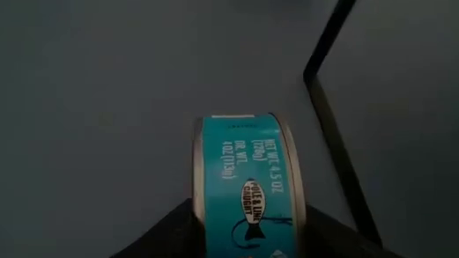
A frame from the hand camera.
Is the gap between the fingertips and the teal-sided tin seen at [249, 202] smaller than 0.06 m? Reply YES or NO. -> YES.
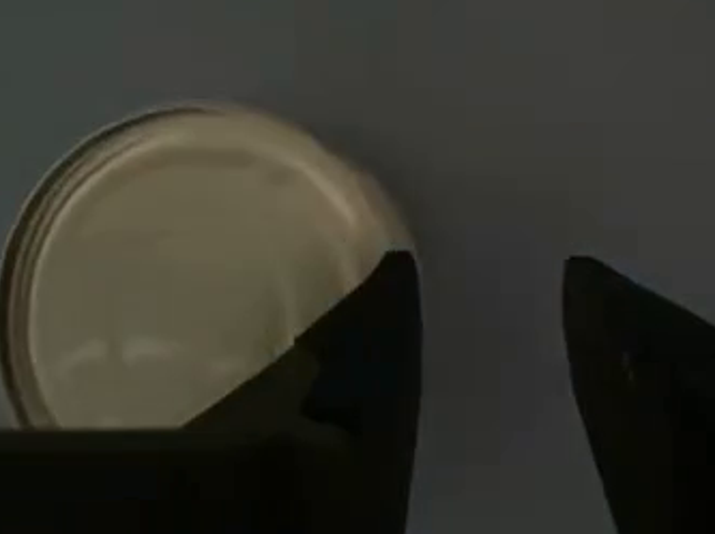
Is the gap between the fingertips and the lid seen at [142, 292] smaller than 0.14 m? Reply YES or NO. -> YES.
